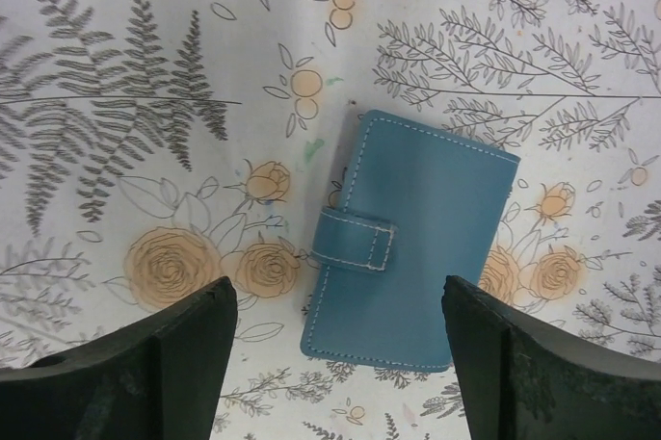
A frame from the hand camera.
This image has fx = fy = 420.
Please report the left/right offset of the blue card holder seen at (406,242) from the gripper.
29mm to the right to line up with the blue card holder seen at (406,242).
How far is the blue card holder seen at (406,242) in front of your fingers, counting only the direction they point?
About 33mm, forward only.
